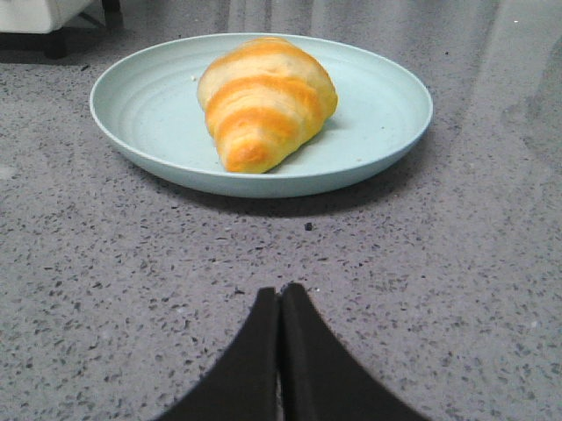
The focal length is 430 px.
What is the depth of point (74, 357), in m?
0.15
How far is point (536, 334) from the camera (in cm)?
16.0
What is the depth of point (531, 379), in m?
0.15
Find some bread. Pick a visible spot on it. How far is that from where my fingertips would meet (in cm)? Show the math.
Where the fingertips would meet: pixel (286, 318), depth ≈ 11.7 cm
Bread: pixel (264, 101), depth ≈ 22.6 cm
Forward = object depth - fingertip depth = 22.6 - 11.7 = 10.9 cm
Right of the fingertips ≈ -1.1 cm
Down from the fingertips ≈ -8.5 cm
Total distance = √(forward² + right² + down²) = √(10.9² + (-1.1)² + (-8.5)²) = 13.9 cm
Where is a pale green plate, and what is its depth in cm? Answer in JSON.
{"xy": [378, 114], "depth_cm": 28.6}
